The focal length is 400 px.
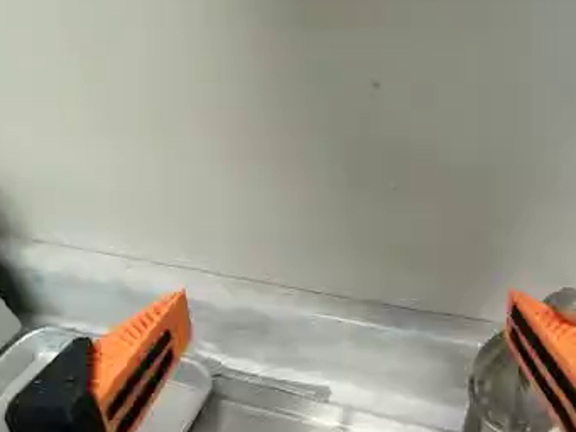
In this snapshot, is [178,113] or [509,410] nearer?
[509,410]

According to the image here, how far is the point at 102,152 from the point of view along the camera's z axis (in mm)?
371

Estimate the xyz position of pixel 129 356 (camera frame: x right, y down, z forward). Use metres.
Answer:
(-0.052, 0.047, 0.143)

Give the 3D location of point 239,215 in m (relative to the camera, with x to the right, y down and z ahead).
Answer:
(-0.041, 0.000, 0.360)

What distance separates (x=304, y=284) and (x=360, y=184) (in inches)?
5.20

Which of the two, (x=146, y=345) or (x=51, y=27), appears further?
(x=51, y=27)

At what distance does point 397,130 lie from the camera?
0.851ft

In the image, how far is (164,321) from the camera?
0.547ft

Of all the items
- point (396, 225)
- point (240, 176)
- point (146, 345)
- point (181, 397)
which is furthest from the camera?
point (181, 397)

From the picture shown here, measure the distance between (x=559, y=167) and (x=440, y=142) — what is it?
0.251 feet

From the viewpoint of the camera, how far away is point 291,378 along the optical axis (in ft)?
1.400

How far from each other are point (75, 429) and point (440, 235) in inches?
9.96

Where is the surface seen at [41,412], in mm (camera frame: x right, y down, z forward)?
(-63, 51, 115)

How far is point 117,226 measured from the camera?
43.1 centimetres

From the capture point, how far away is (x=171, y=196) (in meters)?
0.375

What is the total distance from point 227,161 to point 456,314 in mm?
236

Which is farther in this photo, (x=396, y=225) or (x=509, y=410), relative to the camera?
(x=396, y=225)

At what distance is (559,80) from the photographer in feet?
0.673

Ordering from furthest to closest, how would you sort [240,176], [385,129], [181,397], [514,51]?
[181,397] → [240,176] → [385,129] → [514,51]

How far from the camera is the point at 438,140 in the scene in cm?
25.3

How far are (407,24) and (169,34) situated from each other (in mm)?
156

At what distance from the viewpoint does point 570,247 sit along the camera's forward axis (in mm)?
264

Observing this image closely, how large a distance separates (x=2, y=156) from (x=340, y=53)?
353mm
